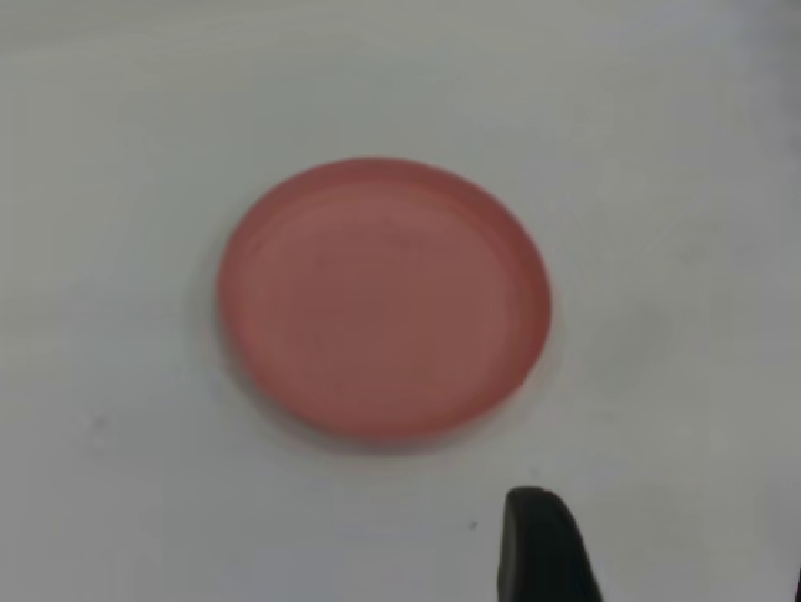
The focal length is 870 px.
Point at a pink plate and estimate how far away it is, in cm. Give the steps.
Pixel: (384, 297)
Opposite edges: (218, 301), (550, 301)
Apparent size = 550 - 218 = 332 px
Actual size: about 19.9 cm
Distance = focal length * actual size / apparent size = 870 * 19.9 / 332 = 52.1 cm
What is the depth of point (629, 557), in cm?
46.7
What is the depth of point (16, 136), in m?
0.58
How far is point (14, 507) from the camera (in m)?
0.46
